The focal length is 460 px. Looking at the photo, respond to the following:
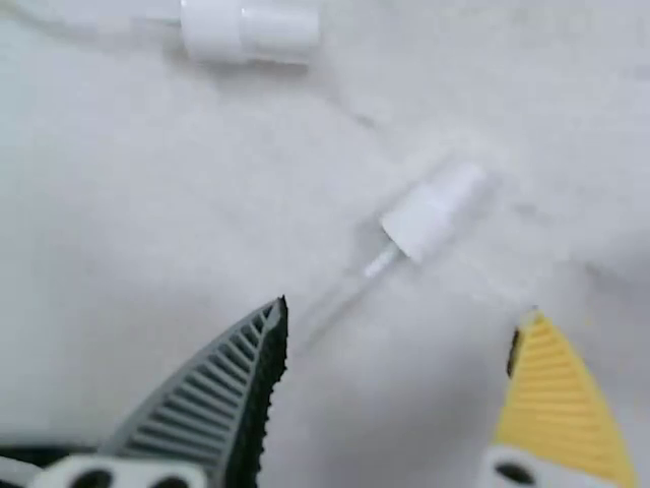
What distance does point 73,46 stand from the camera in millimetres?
172

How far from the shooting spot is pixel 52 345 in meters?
0.22

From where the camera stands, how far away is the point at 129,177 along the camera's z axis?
0.619ft

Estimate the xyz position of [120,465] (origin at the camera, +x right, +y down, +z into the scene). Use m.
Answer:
(-0.033, 0.036, 0.074)

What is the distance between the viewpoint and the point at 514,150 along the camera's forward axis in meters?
0.18

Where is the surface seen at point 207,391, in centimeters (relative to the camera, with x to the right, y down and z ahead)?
(-2.4, 3.1, 9.5)

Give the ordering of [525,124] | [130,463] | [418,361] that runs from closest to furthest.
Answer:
1. [130,463]
2. [525,124]
3. [418,361]

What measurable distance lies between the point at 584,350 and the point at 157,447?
198 millimetres

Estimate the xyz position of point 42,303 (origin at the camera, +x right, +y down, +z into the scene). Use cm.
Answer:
(-12.9, 2.7, 21.0)

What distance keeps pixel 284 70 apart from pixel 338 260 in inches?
3.15

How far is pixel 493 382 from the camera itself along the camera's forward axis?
21.7 centimetres

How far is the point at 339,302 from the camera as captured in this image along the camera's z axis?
0.21 meters

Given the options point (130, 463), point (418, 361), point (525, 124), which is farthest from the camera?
point (418, 361)

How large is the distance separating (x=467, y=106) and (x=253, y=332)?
0.12 meters

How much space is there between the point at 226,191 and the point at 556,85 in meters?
0.13

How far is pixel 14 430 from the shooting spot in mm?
236

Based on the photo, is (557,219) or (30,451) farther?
(30,451)

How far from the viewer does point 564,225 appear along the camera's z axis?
0.19 m

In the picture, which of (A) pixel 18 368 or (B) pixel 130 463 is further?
(A) pixel 18 368

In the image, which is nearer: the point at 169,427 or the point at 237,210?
the point at 169,427

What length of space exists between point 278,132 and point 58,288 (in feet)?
0.40

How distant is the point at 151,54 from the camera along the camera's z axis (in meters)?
0.17

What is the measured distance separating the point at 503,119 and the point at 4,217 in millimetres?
209
